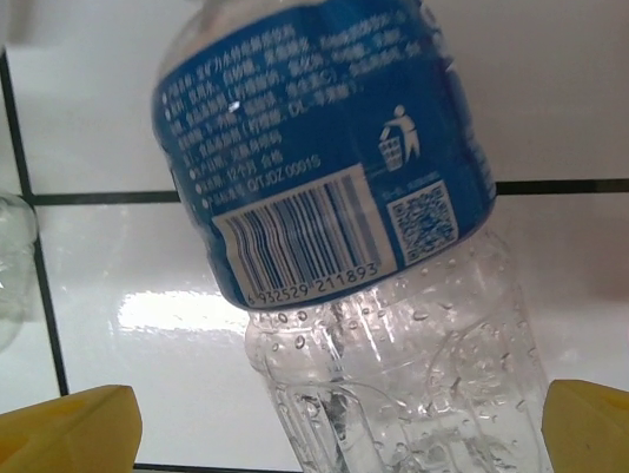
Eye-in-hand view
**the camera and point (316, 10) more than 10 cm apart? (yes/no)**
No.

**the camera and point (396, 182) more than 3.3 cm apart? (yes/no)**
Yes.

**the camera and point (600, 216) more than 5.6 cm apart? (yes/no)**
Yes.

